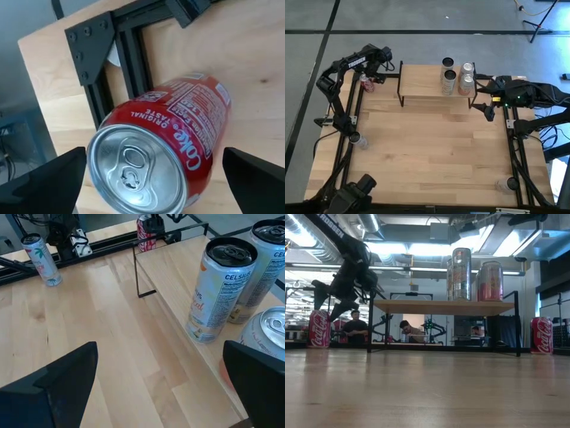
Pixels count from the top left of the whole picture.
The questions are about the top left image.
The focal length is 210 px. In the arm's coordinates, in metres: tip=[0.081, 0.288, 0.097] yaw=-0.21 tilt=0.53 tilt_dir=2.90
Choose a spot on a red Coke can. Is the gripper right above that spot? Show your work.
Red Coke can: pixel (161, 165)
Where the gripper would land: (153, 155)
Offset right in the image ≈ 0.011 m
Offset up in the image ≈ 0.005 m, after correcting for the viewing angle (in raw pixels, the point is below the landing spot)
Image right, in the arm's axes = (cos(yaw), sin(yaw)) = (cos(-0.21), sin(-0.21)) = (0.978, -0.208)
Image up, in the arm's axes = (-sin(yaw), cos(yaw)) = (0.208, 0.978)
Move = offset right × image right + offset up × image up = 0.011 × (0.978, -0.208) + 0.005 × (0.208, 0.978) = (0.012, 0.003) m
Target = tip + move = (0.081, 0.288) + (0.012, 0.003) = (0.093, 0.291) m
Distance to move = √(0.012² + 0.003²) = 0.012 m
Lined up (within 0.02 m)? 0.012 < 0.02, so yes
